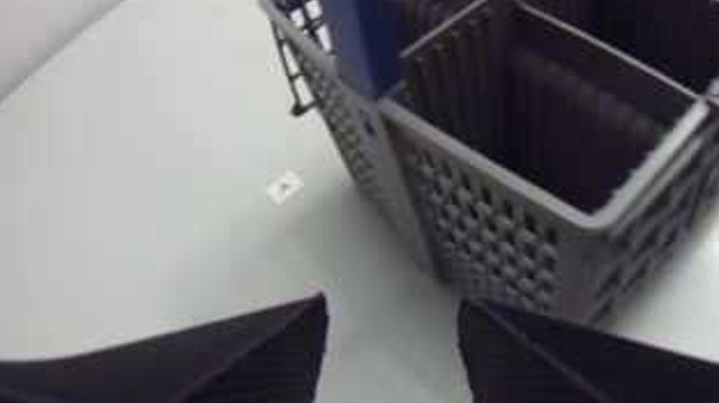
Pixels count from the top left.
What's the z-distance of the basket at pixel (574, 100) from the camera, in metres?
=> 0.152m
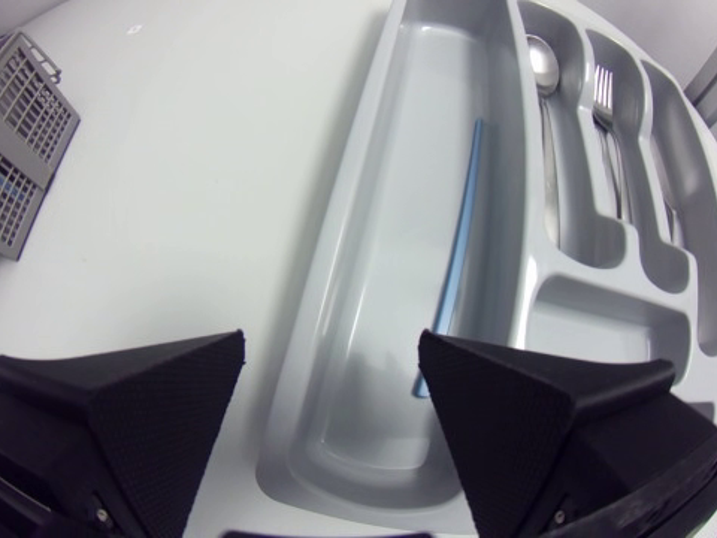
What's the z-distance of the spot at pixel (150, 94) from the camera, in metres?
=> 0.215m
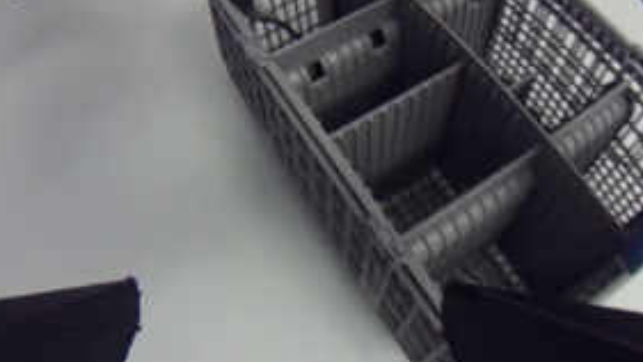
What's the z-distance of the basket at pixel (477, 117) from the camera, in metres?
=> 0.227m
